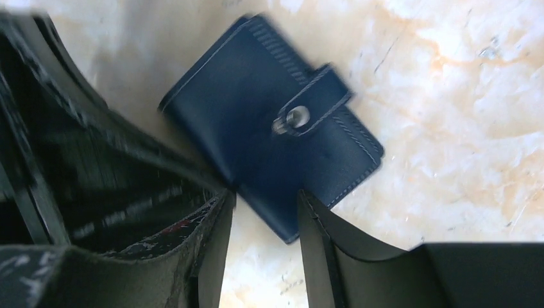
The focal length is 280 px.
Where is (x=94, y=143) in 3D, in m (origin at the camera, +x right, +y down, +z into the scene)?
(-0.069, -0.005, 0.107)

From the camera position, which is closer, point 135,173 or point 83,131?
point 83,131

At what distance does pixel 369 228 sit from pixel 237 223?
82 mm

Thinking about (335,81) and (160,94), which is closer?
(335,81)

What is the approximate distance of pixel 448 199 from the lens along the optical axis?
16.4 cm

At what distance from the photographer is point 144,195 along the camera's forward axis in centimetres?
12.7

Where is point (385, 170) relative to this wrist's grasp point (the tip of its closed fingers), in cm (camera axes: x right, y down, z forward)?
(7.1, -1.2, 1.4)

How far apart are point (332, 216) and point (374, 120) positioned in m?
0.08

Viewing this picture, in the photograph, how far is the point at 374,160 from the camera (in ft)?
0.49

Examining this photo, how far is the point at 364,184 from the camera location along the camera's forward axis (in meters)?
0.17

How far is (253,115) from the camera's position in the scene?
0.14m

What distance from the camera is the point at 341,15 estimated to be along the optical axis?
0.486 feet

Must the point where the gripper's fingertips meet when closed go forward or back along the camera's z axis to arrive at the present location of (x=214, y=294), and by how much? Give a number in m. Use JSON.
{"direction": "back", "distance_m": 0.042}

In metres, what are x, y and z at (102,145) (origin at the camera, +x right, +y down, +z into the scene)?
(-0.067, -0.004, 0.109)

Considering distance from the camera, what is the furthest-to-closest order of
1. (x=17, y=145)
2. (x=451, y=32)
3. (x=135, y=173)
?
(x=451, y=32) > (x=135, y=173) > (x=17, y=145)

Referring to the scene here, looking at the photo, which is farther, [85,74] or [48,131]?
[85,74]

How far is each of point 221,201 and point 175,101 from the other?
0.06m

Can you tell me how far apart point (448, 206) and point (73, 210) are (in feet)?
0.64

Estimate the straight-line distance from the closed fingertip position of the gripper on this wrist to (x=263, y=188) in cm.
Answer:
0.4

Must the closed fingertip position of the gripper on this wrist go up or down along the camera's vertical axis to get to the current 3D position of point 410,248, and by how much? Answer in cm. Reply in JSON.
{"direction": "down", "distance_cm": 3.7}

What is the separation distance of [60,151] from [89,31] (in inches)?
3.65

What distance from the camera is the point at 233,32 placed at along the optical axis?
0.13m

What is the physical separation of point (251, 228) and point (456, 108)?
0.14 metres

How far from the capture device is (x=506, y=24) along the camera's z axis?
0.477 feet

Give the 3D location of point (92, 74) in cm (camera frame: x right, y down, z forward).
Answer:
(-10.5, -4.8, 16.0)

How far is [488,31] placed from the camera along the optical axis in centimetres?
14.6

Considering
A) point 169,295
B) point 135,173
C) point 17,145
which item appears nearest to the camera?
point 169,295
